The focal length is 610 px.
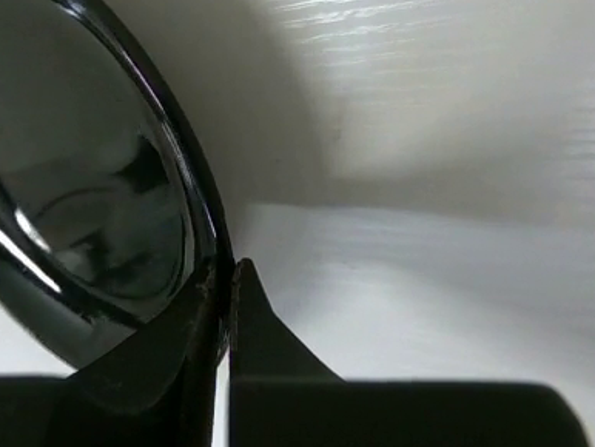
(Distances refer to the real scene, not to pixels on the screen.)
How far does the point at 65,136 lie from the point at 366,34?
9.5 cm

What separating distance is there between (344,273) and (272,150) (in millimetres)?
40

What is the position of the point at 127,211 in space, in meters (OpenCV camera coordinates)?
(-0.050, -0.003, 0.176)

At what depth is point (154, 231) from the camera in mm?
173

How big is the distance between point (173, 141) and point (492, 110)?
67 mm

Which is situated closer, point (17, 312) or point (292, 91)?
point (292, 91)

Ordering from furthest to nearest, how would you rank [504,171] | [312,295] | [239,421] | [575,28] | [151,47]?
[312,295] → [151,47] → [504,171] → [575,28] → [239,421]

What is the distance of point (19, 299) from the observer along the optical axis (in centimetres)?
21.7

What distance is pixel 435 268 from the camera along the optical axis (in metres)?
0.152

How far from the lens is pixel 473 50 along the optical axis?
118 millimetres

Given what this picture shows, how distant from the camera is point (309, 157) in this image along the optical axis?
14.9cm

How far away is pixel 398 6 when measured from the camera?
4.68 inches

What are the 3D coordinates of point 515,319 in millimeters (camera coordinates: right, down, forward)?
(52, 23, 151)

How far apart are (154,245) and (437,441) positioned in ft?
0.498

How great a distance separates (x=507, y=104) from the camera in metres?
0.121

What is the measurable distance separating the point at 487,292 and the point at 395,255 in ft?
0.077

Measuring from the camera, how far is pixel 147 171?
0.161m

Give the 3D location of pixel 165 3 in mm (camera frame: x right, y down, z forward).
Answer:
(-32, -53, 140)

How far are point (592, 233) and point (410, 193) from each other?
38mm

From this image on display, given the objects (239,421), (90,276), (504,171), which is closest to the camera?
(239,421)

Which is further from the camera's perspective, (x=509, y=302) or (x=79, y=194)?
(x=79, y=194)

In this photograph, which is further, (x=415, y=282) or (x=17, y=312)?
(x=17, y=312)

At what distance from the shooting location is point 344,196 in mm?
151
